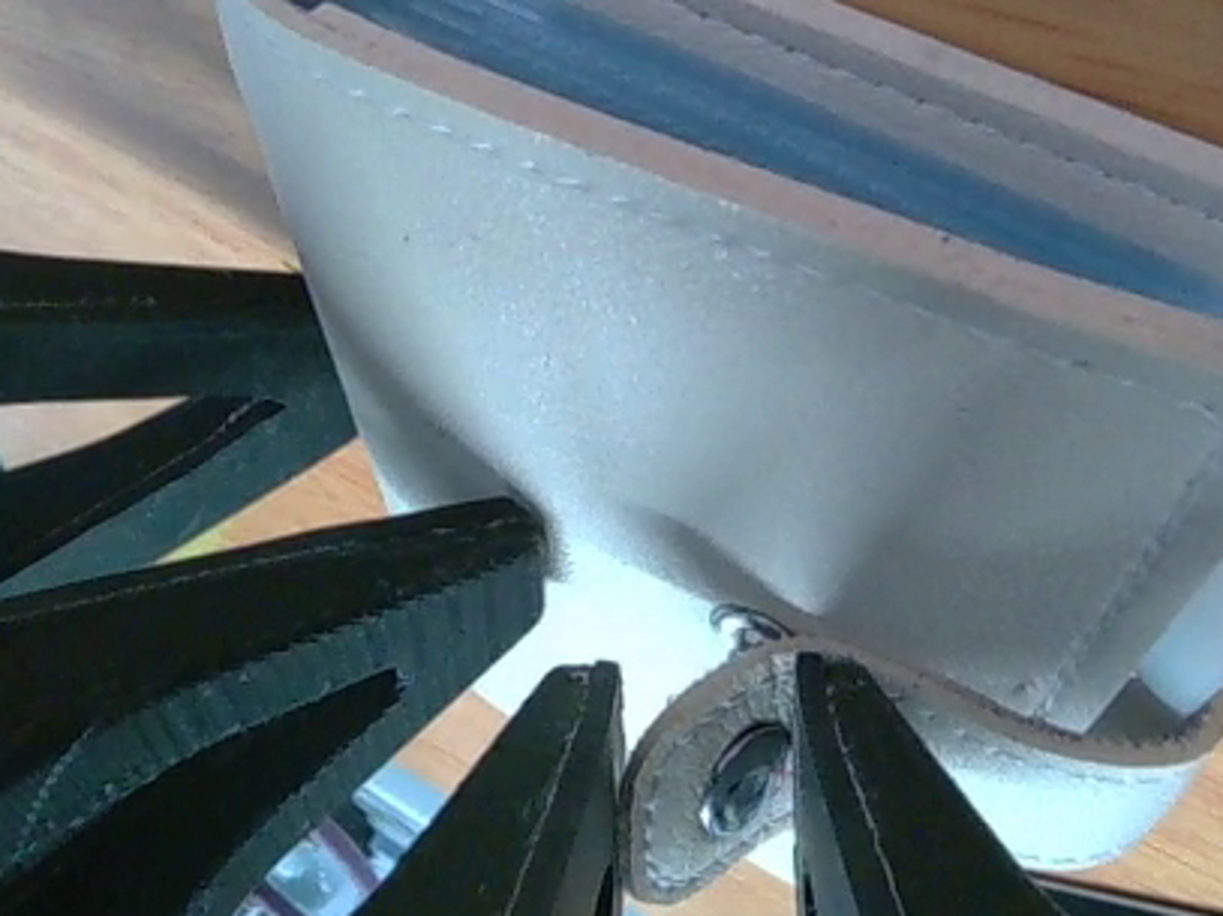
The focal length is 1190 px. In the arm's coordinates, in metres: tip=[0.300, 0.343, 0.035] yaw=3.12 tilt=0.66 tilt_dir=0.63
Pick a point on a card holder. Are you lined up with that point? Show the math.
Card holder: pixel (851, 334)
Where the gripper would land, going straight down: (708, 722)
Error right in the image ≈ 0.004 m
Error up in the image ≈ 0.043 m
Image right, in the arm's axes = (cos(yaw), sin(yaw)) = (cos(3.12), sin(3.12)) = (-1.000, 0.022)
Image up, in the arm's axes = (-sin(yaw), cos(yaw)) = (-0.022, -1.000)
Move = error right × image right + error up × image up = 0.004 × (-1.000, 0.022) + 0.043 × (-0.022, -1.000) = (-0.005, -0.043) m
New position = tip + move = (0.300, 0.343) + (-0.005, -0.043) = (0.295, 0.300) m
Distance to move = √((-0.005)² + (-0.043)²) = 0.043 m
Lined up (within 0.02 m)? 0.043 ≥ 0.02, so no
